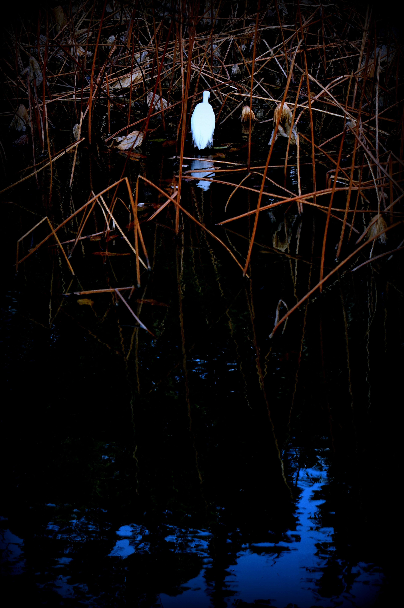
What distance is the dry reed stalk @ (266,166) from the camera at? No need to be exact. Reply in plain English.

Around 3.1 meters.

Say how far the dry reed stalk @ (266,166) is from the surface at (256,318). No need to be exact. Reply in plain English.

0.8 meters

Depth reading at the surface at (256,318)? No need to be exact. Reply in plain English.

I'd say 2.9 meters.

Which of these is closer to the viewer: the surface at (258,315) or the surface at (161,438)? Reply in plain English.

Going with the surface at (161,438).

